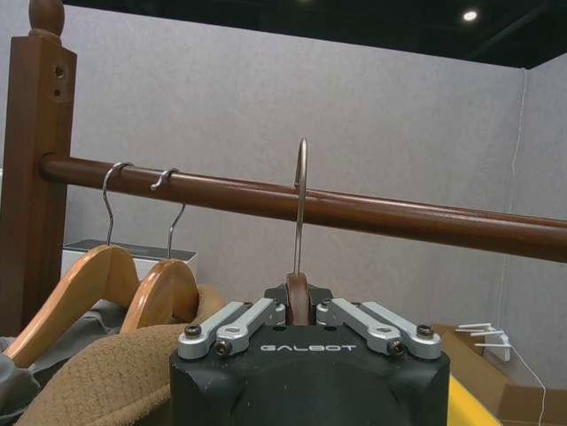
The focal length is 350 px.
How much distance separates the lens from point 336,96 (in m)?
1.801

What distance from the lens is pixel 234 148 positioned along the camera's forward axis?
1.802m

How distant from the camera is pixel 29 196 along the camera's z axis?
0.296 meters

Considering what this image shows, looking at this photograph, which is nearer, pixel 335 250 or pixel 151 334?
pixel 151 334

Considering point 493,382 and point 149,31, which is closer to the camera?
point 493,382

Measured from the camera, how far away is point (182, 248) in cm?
182.7

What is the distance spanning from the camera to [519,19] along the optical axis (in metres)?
3.836

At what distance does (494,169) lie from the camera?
1852 mm

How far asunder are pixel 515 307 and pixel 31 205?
204.4cm

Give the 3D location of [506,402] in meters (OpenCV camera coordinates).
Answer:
(0.877, 0.720, 1.333)

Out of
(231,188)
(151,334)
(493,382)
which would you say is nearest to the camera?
(151,334)

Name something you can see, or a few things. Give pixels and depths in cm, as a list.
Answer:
- clothes rack [354,212]: 22.4 cm

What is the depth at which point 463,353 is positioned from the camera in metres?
1.669

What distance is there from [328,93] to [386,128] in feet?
1.173

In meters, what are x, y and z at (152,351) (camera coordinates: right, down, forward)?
(-0.078, 0.083, 0.212)

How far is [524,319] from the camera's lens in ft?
5.416

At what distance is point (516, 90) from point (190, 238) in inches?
74.60

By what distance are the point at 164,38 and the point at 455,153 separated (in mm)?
1631
